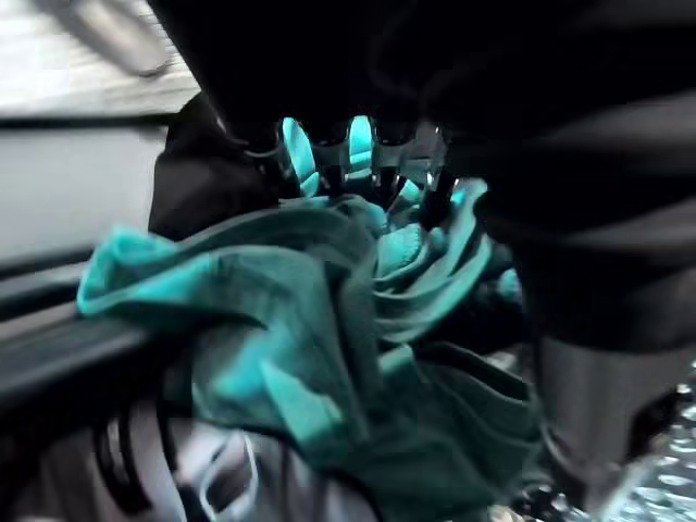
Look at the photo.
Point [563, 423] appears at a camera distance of 2.5 inches.
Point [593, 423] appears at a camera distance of 2.5 inches.
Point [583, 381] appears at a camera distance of 2.5 inches.
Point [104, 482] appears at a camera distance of 3.4 inches.
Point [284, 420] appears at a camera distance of 3.9 inches.
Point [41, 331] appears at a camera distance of 4.0 inches.
